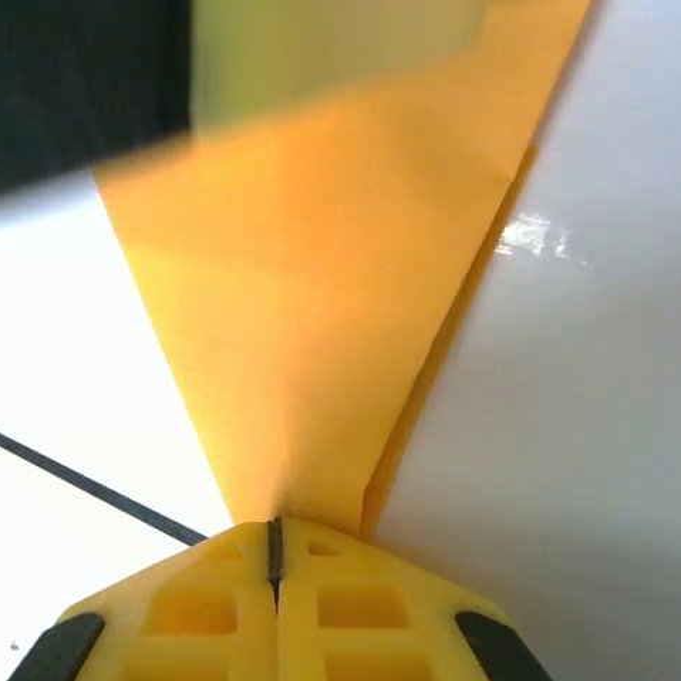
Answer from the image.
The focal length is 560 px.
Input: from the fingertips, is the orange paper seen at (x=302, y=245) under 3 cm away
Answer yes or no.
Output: no
